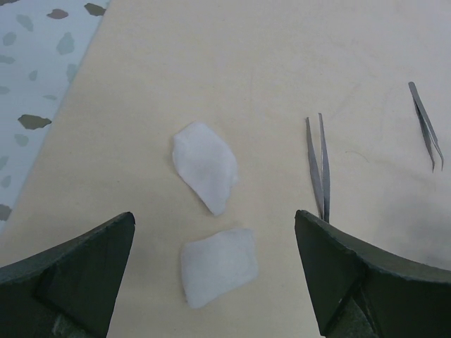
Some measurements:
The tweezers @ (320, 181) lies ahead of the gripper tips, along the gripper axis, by 0.091 m.
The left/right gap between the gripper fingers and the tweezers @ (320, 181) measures 0.097 m right.
